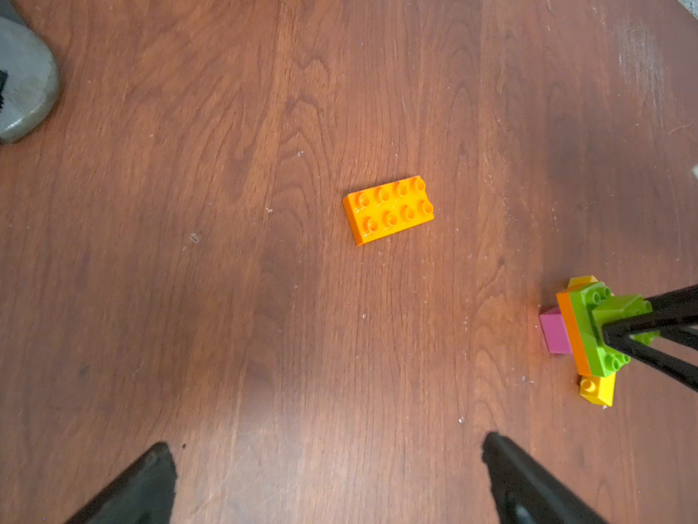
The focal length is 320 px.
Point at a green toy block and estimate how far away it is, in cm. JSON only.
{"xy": [605, 360], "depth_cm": 26.5}
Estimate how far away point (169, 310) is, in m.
0.172
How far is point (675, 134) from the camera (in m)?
0.451
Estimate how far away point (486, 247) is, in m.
0.269
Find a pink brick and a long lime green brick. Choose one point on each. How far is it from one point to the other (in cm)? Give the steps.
Pink brick: at (551, 318), depth ≈ 27.8 cm
Long lime green brick: at (599, 308), depth ≈ 25.8 cm
Offset in the image plane ≈ 2.7 cm
Depth offset = 27.8 - 25.8 = 2.0 cm
Total distance = √(offset in the image plane² + depth offset²) = √(2.7² + 2.0²) = 3.4 cm
